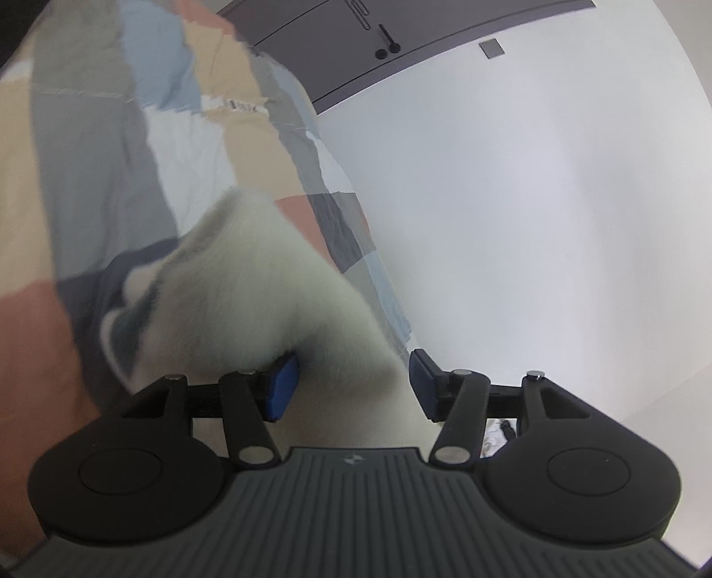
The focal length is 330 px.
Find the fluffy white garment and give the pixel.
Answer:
(267, 302)

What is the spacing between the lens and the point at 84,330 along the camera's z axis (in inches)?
7.52

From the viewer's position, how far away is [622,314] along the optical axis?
4.286 feet

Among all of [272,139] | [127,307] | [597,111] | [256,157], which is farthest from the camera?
[597,111]

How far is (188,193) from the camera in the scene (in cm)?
36.2

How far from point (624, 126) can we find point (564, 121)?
0.343 m

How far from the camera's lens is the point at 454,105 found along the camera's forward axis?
4.201 ft

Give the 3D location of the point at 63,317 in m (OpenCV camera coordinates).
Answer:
(-0.208, 0.027, 0.175)

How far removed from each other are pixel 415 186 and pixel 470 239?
33.2 centimetres

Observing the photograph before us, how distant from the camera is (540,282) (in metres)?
1.384

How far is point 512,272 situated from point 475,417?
1499mm

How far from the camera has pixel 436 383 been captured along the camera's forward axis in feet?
0.364

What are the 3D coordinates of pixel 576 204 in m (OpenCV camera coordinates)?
(1.000, -0.337, 1.254)

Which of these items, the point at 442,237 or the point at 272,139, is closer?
the point at 272,139

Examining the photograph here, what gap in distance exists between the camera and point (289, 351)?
0.127 meters

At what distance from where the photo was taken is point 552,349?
1448 mm

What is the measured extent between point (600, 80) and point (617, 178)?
48.0cm

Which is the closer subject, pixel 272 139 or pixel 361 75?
pixel 272 139
